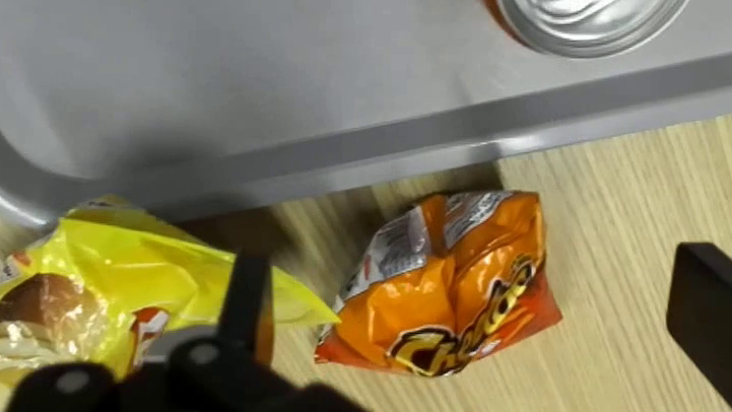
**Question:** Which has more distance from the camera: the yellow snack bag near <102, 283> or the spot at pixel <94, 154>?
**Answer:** spot at pixel <94, 154>

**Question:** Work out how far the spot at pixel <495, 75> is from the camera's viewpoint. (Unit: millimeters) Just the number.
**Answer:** 307

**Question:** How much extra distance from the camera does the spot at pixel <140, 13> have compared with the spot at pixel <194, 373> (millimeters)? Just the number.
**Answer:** 175

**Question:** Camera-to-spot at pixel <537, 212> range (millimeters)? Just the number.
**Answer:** 289

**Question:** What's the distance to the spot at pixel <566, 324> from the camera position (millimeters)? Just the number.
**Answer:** 380

